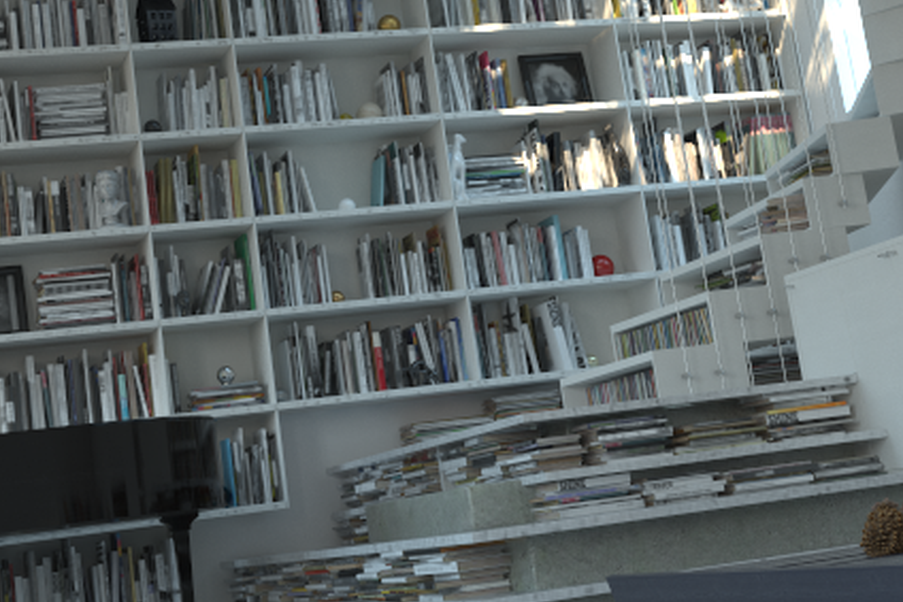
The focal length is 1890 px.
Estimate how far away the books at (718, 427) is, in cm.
575.4
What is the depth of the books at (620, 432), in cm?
568.4
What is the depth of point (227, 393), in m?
7.396
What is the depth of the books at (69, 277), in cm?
740.3
